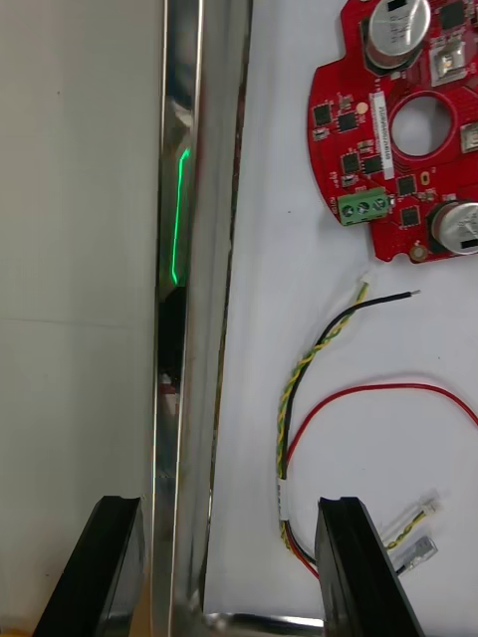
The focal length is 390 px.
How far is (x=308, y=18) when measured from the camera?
12.8cm

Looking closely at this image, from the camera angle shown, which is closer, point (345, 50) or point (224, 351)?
point (345, 50)

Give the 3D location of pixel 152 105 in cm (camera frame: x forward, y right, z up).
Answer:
(14.1, -2.8, 7.7)

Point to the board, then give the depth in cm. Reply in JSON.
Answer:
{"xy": [399, 149], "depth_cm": 13.5}

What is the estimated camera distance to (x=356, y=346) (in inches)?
6.30

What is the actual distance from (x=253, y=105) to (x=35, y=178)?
3.51 inches

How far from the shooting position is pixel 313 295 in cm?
15.5

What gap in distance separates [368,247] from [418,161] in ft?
0.108

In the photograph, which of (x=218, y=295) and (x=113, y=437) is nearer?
(x=218, y=295)

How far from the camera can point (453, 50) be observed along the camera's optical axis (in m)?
0.119

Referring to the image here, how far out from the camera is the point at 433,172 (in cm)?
13.1

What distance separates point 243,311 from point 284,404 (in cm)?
4.5

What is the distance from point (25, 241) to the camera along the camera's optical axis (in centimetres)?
16.3

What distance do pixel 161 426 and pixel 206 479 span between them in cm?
4.8

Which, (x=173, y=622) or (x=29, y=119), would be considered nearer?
(x=29, y=119)

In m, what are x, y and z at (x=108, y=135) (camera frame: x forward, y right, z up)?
(0.146, -0.046, 0.068)

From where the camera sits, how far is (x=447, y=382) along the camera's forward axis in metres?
0.161

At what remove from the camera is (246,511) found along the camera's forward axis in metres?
0.189
